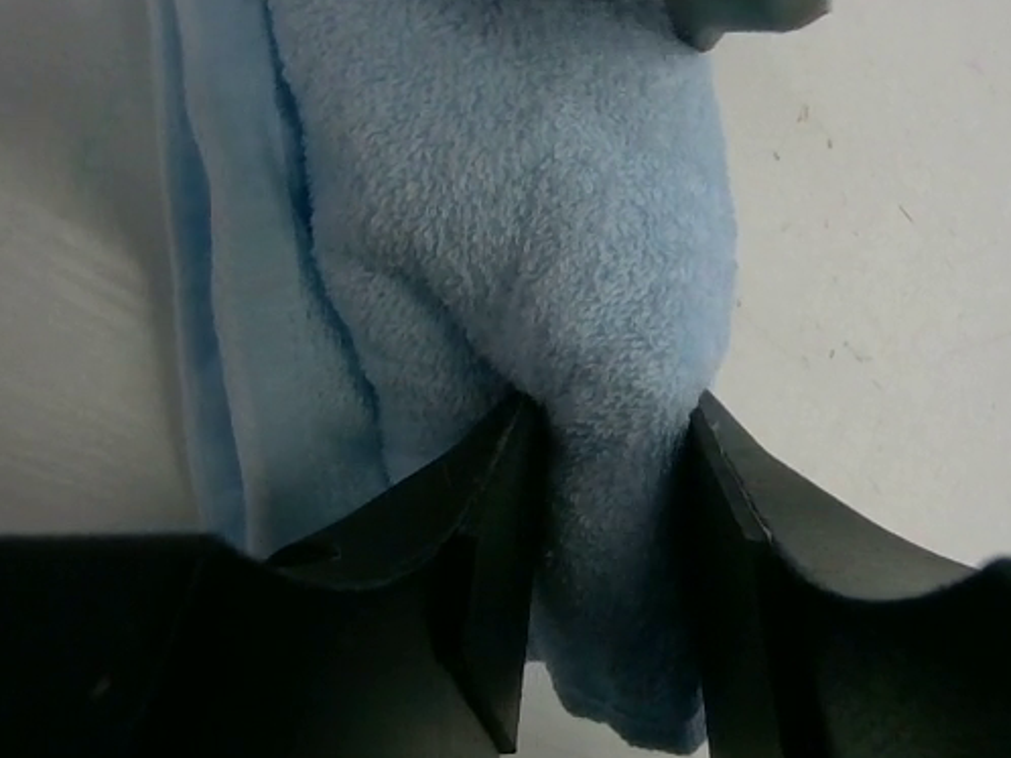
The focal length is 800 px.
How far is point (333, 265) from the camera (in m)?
0.133
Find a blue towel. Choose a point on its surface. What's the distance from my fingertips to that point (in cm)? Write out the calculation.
Where the fingertips would meet: pixel (609, 407), depth ≈ 14.9 cm
Blue towel: pixel (445, 161), depth ≈ 12.4 cm
Ahead = object depth - fingertip depth = 12.4 - 14.9 = -2.5 cm
Right of the fingertips ≈ -2.5 cm
Down from the fingertips ≈ -4.1 cm
Straight-line distance = √(ahead² + right² + down²) = √((-2.5)² + (-2.5)² + (-4.1)²) = 5.4 cm
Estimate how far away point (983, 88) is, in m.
0.325
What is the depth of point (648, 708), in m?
0.130
